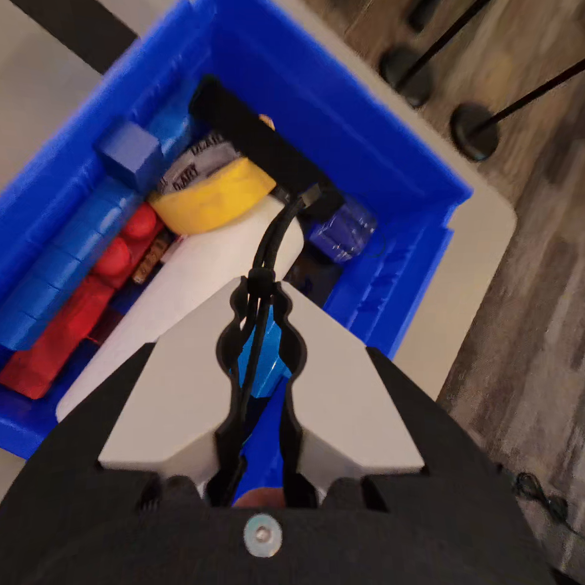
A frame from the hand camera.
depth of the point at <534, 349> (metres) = 1.51
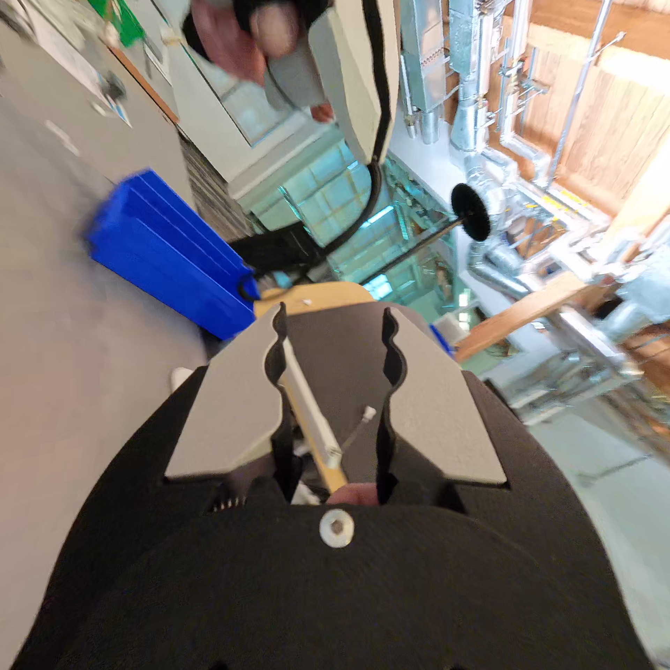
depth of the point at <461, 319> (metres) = 4.23
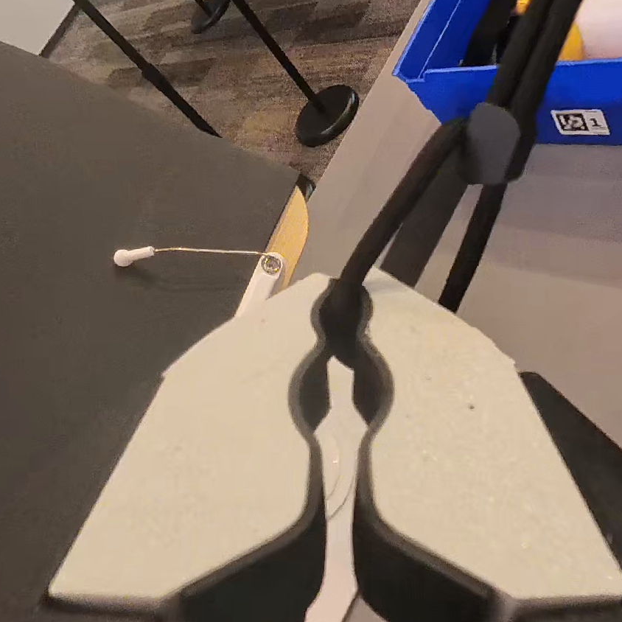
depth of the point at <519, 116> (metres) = 0.11
